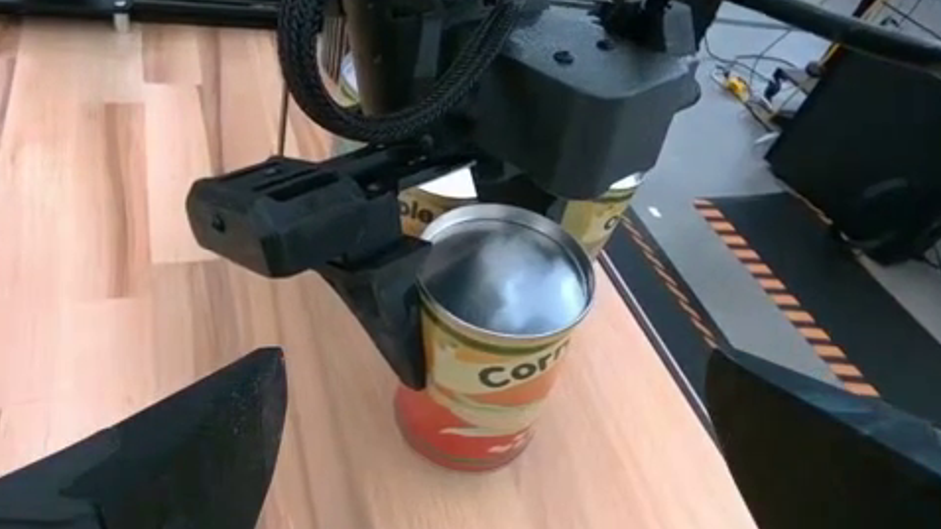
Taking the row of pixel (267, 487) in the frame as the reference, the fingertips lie above it.
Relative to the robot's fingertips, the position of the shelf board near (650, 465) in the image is lower.
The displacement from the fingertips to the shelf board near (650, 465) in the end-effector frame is 9.5 cm to the right, 16.1 cm down and 17.7 cm forward.
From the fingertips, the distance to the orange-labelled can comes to 12.7 cm.
